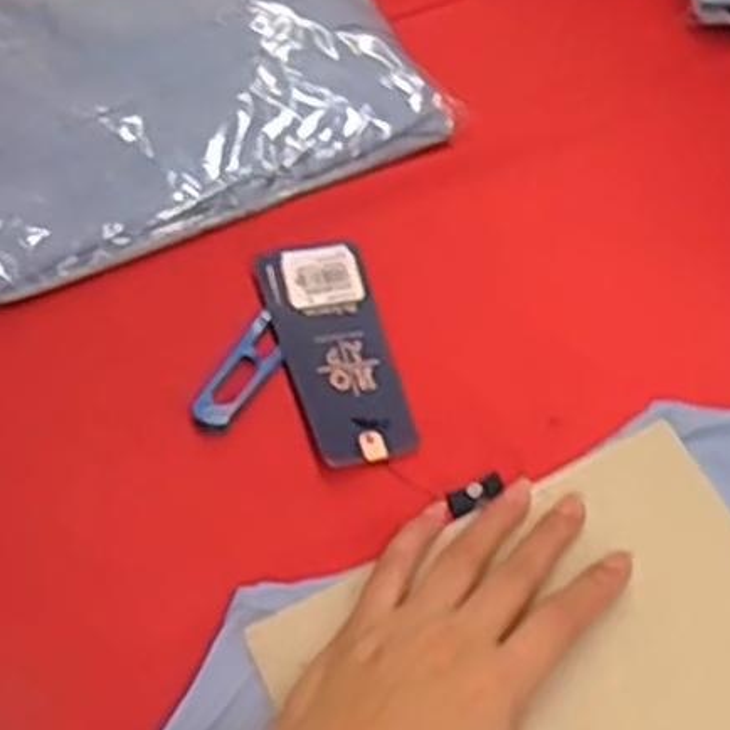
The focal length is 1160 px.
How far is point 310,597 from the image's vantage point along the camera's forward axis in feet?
1.598

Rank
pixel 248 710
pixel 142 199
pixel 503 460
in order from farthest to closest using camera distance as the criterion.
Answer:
1. pixel 142 199
2. pixel 503 460
3. pixel 248 710

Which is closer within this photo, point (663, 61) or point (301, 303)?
point (301, 303)

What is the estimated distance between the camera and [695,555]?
49.8cm

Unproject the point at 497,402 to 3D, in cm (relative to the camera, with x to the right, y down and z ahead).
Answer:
(6.2, 1.7, 53.9)

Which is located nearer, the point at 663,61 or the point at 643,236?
the point at 643,236

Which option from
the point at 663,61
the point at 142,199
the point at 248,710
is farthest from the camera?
the point at 663,61

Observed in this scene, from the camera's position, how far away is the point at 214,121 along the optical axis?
0.592 metres

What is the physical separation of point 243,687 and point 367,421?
0.401 feet

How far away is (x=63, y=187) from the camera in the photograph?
57.4 cm

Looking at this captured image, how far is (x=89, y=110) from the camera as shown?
1.965 feet

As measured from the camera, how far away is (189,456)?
1.732ft

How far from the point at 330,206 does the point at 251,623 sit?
0.214 m

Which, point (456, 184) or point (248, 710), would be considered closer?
point (248, 710)

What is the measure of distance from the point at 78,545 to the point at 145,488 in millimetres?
35

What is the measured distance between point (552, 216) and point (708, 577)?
0.662 feet

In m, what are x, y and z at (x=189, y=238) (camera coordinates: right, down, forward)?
(-0.085, -0.063, 0.579)

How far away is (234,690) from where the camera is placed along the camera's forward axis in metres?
0.467

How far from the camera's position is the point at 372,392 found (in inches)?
21.20

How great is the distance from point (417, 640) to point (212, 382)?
0.161 m

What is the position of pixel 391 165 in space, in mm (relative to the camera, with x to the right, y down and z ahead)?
(13, -105, 602)

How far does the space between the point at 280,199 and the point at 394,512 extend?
0.177 metres

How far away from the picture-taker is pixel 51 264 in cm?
56.5
